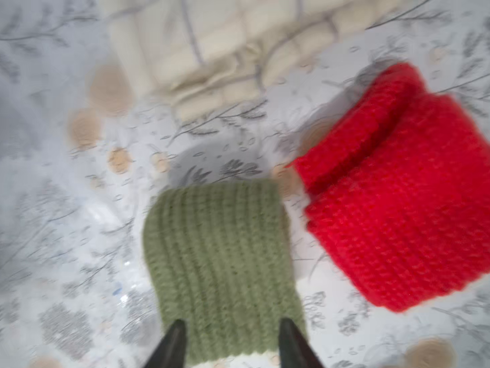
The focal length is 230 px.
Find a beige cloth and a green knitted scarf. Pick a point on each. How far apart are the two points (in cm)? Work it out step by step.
Beige cloth: at (202, 52), depth ~ 13.9 cm
Green knitted scarf: at (216, 238), depth ~ 15.2 cm
Offset in the image plane ~ 10.8 cm
Depth offset = 15.2 - 13.9 = 1.3 cm
Total distance = sqrt(offset in the image plane**2 + depth offset**2) = sqrt(10.8**2 + 1.3**2) = 10.9 cm
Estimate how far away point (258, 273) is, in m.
0.149
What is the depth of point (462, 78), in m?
0.165
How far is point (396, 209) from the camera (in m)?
0.140
